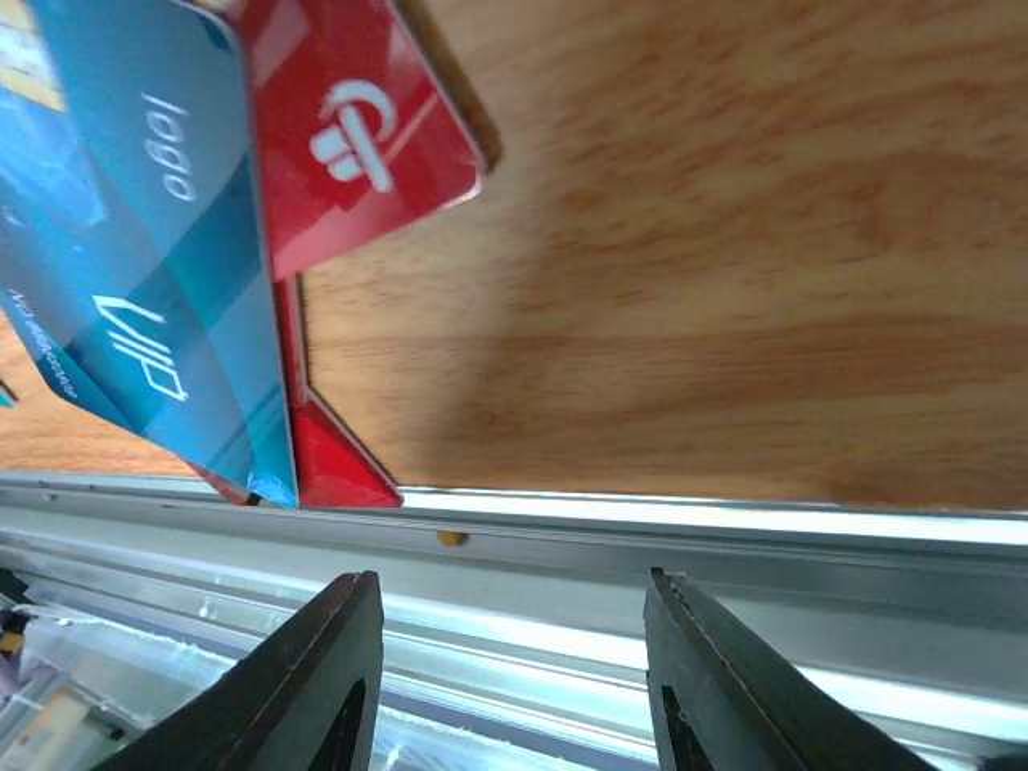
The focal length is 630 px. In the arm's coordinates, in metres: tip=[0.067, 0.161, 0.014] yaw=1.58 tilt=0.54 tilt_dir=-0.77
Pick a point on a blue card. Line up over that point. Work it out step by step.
Blue card: at (137, 301)
Where the gripper would land: (554, 511)
Gap right in the image ≈ -0.059 m
Gap up in the image ≈ 0.037 m
Image right, in the arm's axes = (cos(yaw), sin(yaw)) = (cos(1.58), sin(1.58)) = (-0.009, 1.000)
Image up, in the arm's axes = (-sin(yaw), cos(yaw)) = (-1.000, -0.009)
Move = gap right × image right + gap up × image up = -0.059 × (-0.009, 1.000) + 0.037 × (-1.000, -0.009) = (-0.036, -0.059) m
Target = tip + move = (0.067, 0.161) + (-0.036, -0.059) = (0.031, 0.102) m
Distance to move = √((-0.036)² + (-0.059)²) = 0.069 m
Lined up before moving (within 0.02 m)? 0.069 ≥ 0.02, so no
